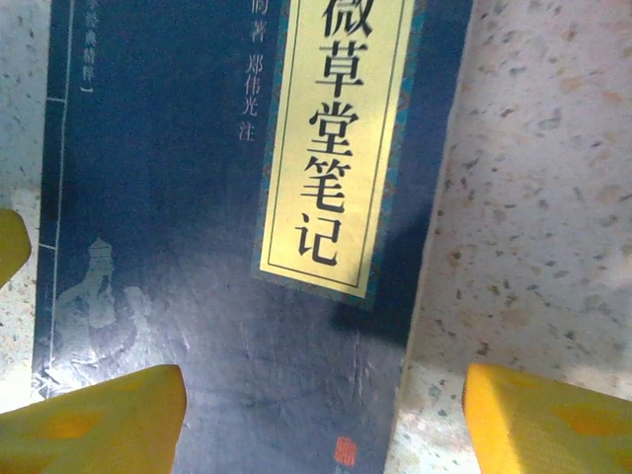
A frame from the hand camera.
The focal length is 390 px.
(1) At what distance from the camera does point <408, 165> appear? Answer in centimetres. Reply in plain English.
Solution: Point <408, 165> is at a depth of 9.1 centimetres.
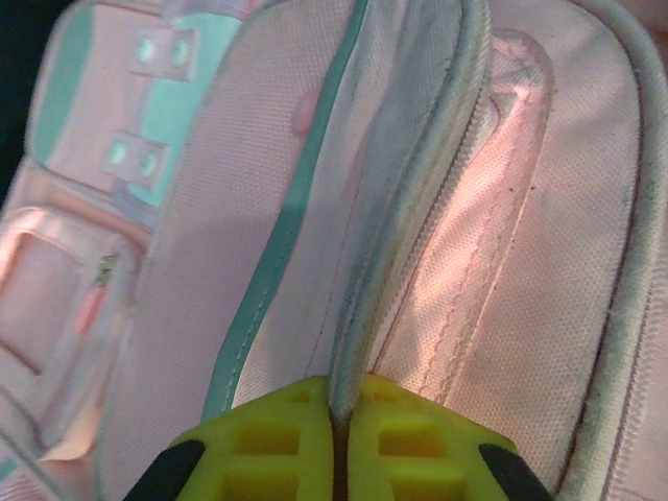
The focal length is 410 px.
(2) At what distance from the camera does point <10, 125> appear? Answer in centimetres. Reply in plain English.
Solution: Point <10, 125> is at a depth of 32.7 centimetres.
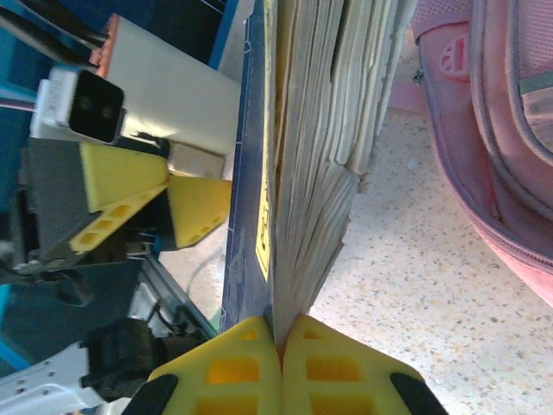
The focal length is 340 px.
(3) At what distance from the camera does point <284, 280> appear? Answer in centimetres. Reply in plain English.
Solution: Point <284, 280> is at a depth of 7.8 centimetres.
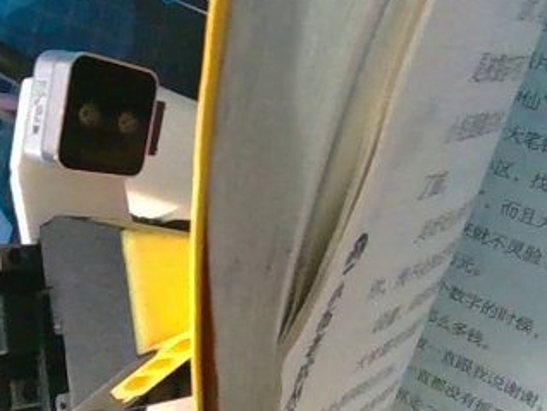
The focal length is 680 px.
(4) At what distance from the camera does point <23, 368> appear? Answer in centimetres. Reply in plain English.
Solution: Point <23, 368> is at a depth of 21.0 centimetres.
